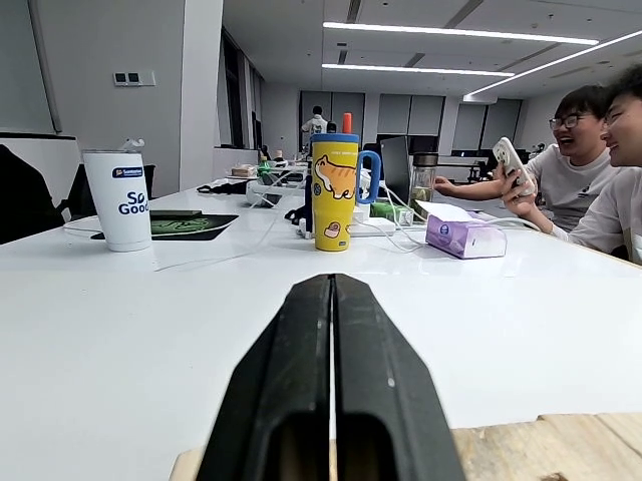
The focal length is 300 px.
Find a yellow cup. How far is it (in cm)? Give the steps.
Location: (337, 160)
Opposite edges: (345, 134), (345, 249)
Apparent span = 249 - 134 = 115 px
Actual span: about 20.0 cm
Distance = focal length * actual span / apparent span = 300 * 20.0 / 115 = 52.2 cm
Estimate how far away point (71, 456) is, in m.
0.17
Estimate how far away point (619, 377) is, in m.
0.25
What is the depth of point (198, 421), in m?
0.20
